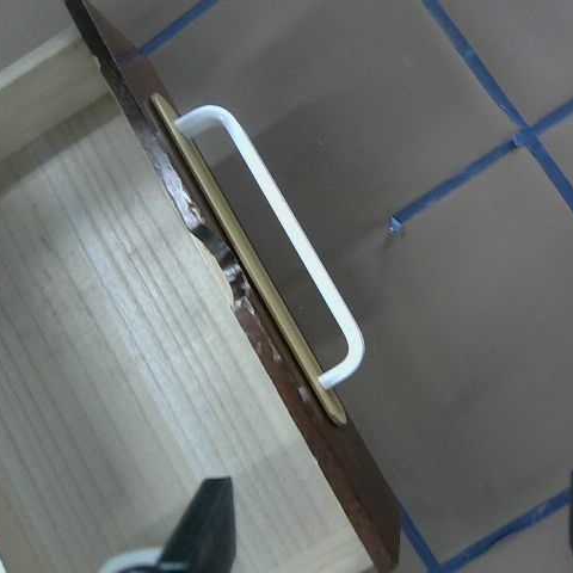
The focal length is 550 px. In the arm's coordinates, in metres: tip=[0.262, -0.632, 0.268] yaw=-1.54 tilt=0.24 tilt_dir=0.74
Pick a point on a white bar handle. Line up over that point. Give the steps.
White bar handle: pixel (207, 116)
Spot straight below the gripper: (429, 391)
Gap right in the picture ≈ -0.111 m
Gap up in the picture ≈ 0.164 m
Picture right, in the arm's axes = (cos(yaw), sin(yaw)) = (cos(-1.54), sin(-1.54)) = (0.031, -1.000)
Picture up, in the arm's axes = (-sin(yaw), cos(yaw)) = (1.000, 0.031)
Move = gap right × picture right + gap up × picture up = -0.111 × (0.031, -1.000) + 0.164 × (1.000, 0.031) = (0.161, 0.116) m
Target = tip + move = (0.262, -0.632) + (0.161, 0.116) = (0.423, -0.516) m
Length of the move = √(0.161² + 0.116²) = 0.198 m
Lined up before the move (within 0.02 m)? 0.198 ≥ 0.02, so no
